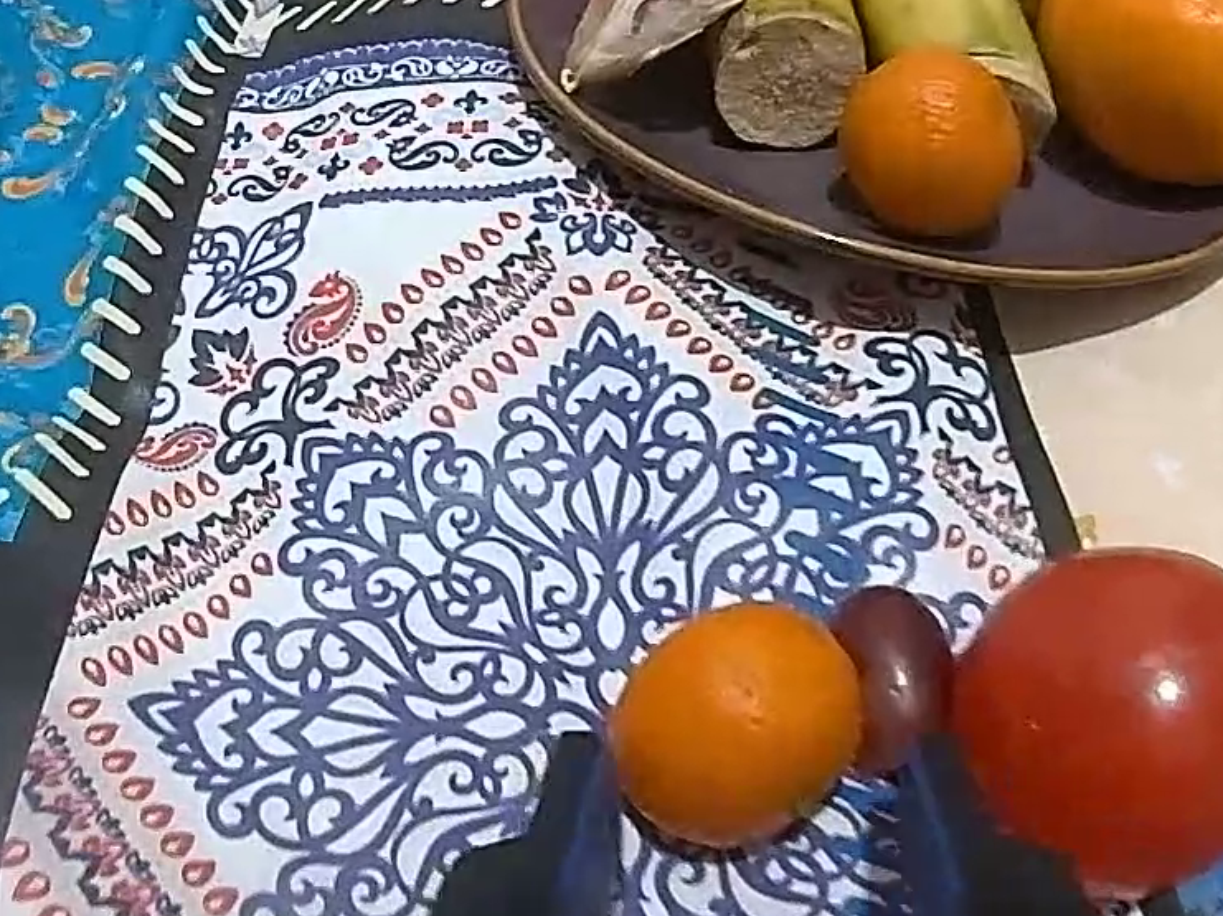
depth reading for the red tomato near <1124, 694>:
11.7 cm
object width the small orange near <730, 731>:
3.4 cm
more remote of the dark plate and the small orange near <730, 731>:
the dark plate
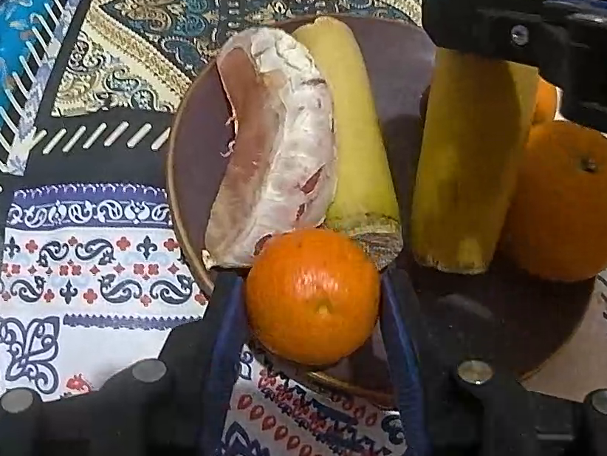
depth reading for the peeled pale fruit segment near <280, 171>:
12.8 cm
